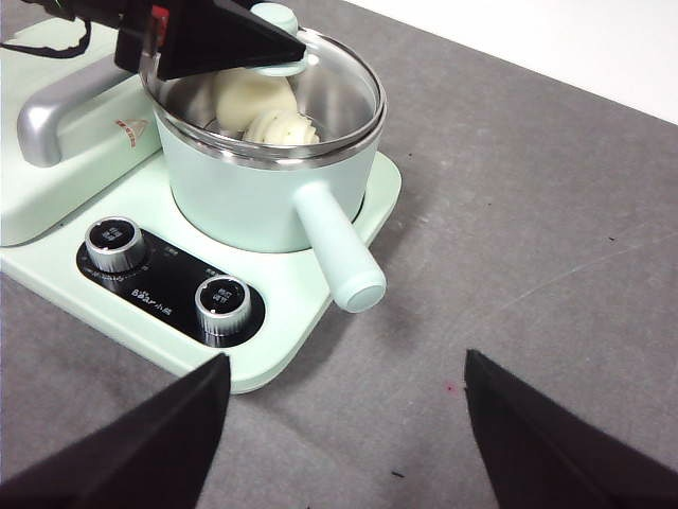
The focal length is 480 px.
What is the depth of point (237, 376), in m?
0.283
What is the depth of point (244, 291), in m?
0.298
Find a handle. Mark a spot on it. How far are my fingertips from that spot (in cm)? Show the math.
Where the fingertips would meet: at (351, 367), depth ≈ 12.3 cm
Handle: at (356, 280), depth ≈ 25.8 cm
Ahead = object depth - fingertip depth = 25.8 - 12.3 = 13.5 cm
Right of the fingertips ≈ 0.4 cm
Down from the fingertips ≈ -1.5 cm
Total distance = sqrt(ahead^2 + right^2 + down^2) = sqrt(13.5^2 + 0.4^2 + (-1.5)^2) = 13.6 cm
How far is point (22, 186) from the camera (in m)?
0.304
